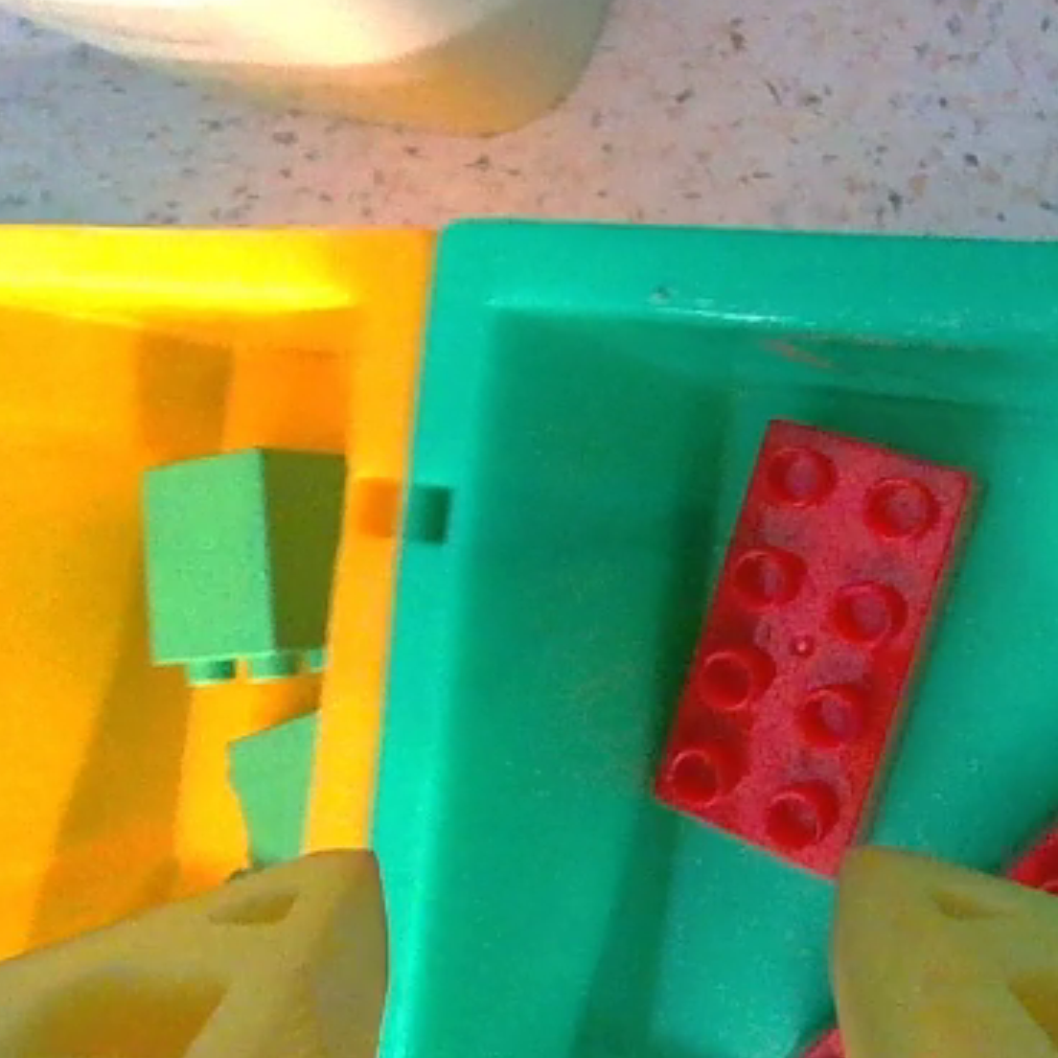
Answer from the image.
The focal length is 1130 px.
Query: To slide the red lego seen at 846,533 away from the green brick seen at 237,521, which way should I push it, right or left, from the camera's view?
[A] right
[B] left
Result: [A] right
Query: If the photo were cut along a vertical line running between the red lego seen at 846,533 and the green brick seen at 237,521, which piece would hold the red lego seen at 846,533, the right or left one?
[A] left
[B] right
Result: [B] right
